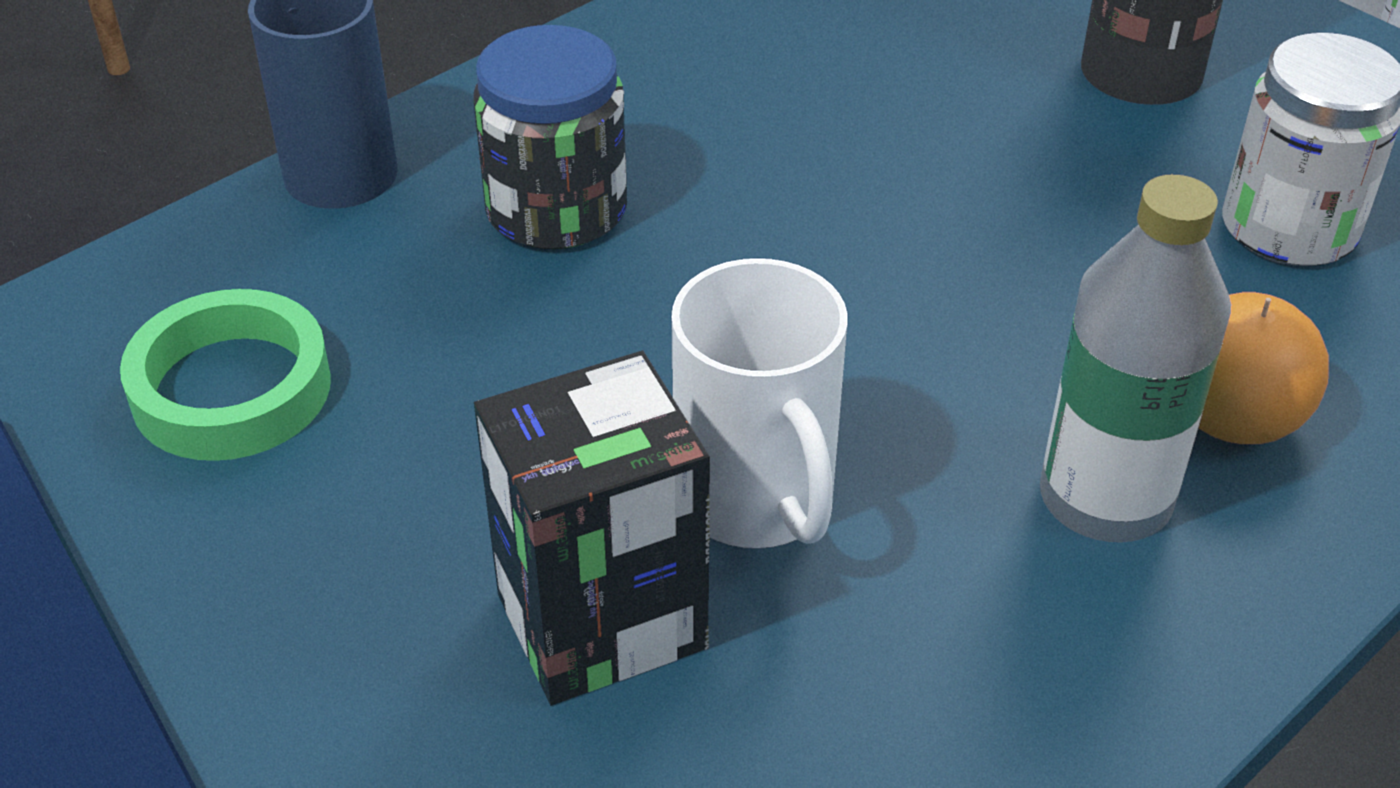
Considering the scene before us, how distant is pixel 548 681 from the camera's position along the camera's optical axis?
73.2 cm

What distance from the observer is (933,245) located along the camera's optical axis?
96.6cm

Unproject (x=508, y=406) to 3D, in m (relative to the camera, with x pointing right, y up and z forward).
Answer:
(-0.077, -0.005, 0.698)

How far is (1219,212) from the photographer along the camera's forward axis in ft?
3.238

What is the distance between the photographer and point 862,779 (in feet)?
2.361

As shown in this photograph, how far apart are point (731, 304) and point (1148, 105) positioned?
1.291ft

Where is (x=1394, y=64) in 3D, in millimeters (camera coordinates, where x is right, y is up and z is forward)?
(361, 171, 904)

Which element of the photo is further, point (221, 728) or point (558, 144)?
point (558, 144)

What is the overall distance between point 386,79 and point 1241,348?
62.57 inches

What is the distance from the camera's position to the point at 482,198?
3.264 feet

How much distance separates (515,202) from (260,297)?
0.144 meters

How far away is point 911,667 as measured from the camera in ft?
2.495

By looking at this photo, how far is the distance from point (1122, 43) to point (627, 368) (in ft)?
1.562

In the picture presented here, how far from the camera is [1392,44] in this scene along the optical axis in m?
1.109

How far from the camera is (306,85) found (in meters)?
0.929

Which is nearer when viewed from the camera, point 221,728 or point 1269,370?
point 221,728

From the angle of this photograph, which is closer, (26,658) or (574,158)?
(26,658)
